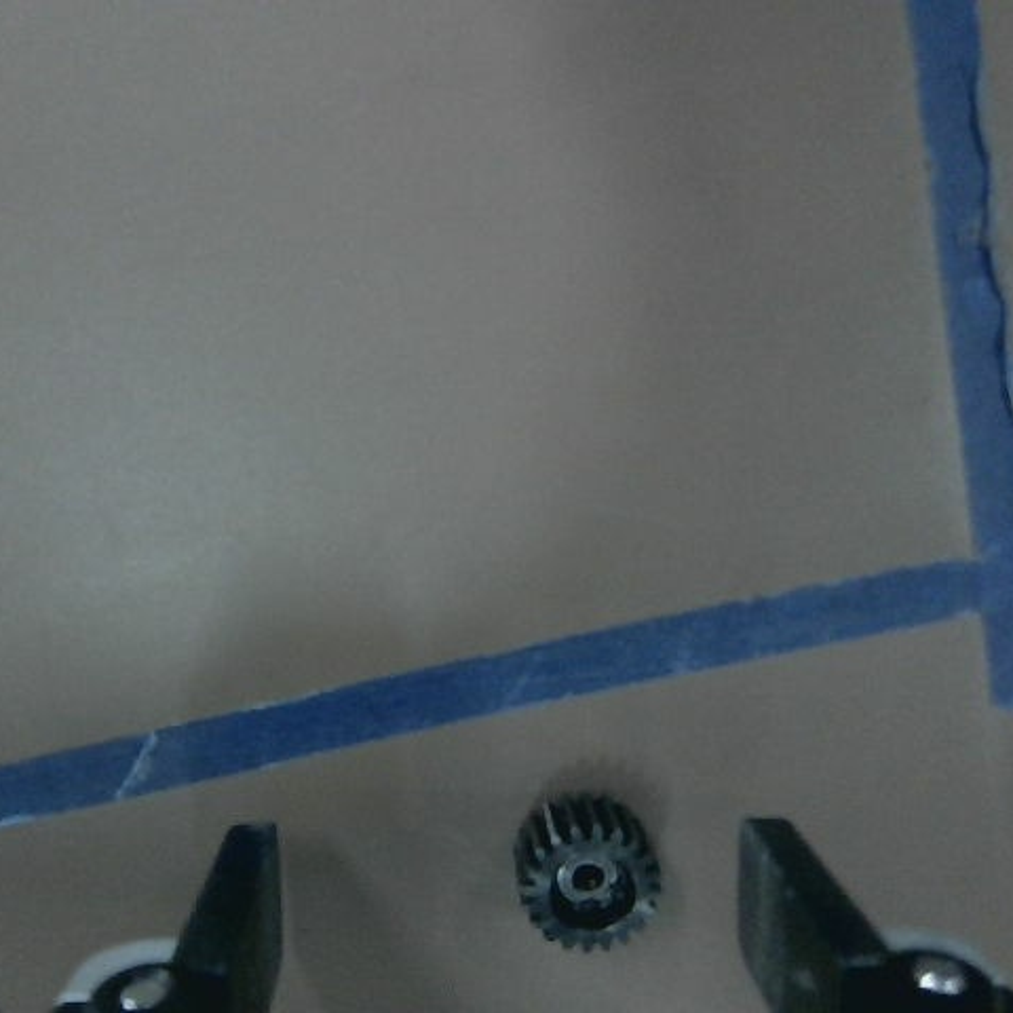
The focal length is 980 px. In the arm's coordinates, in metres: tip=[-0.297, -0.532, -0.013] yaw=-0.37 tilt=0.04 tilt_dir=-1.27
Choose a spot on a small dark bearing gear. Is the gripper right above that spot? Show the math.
Small dark bearing gear: at (587, 874)
Going straight down, the gripper lands at: (505, 861)
Gap right in the picture ~ 0.012 m
Gap up in the picture ~ -0.002 m
Picture right, in the arm's axes = (cos(yaw), sin(yaw)) = (cos(-0.37), sin(-0.37)) = (0.932, -0.362)
Picture up, in the arm's axes = (-sin(yaw), cos(yaw)) = (0.362, 0.932)
Move = gap right * picture right + gap up * picture up = 0.012 * (0.932, -0.362) + (-0.002) * (0.362, 0.932) = (0.010, -0.006) m
Goal = tip + move = (-0.297, -0.532) + (0.010, -0.006) = (-0.287, -0.538) m
Length of the move = sqrt(0.010**2 + (-0.006)**2) = 0.012 m
Lined up (within 0.02 m)? 0.012 < 0.02, so yes
